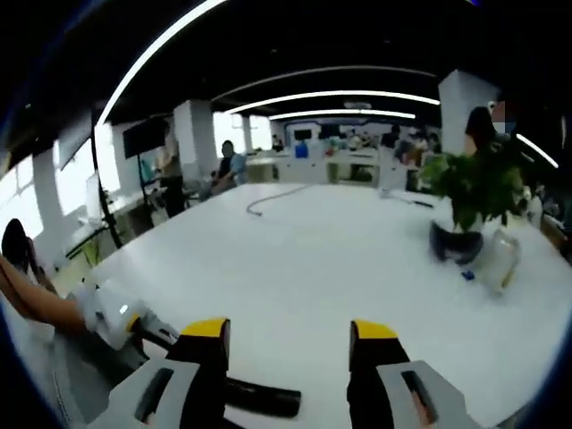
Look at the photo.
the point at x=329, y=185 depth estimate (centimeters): 112.8
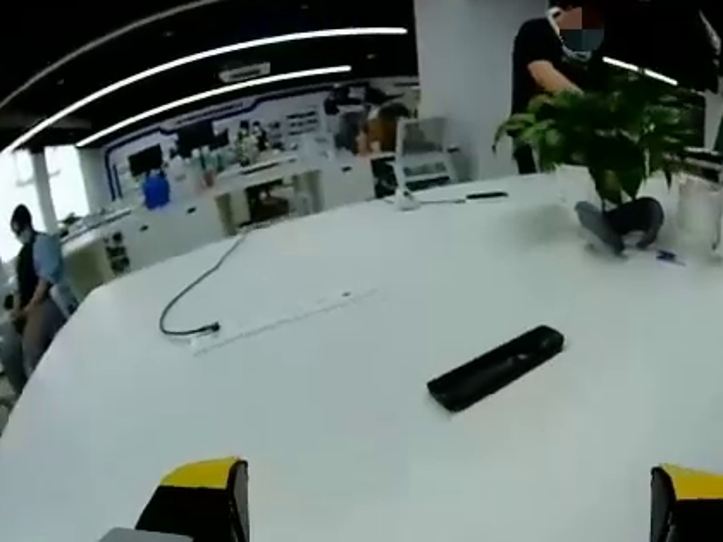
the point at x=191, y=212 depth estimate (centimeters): 234.6
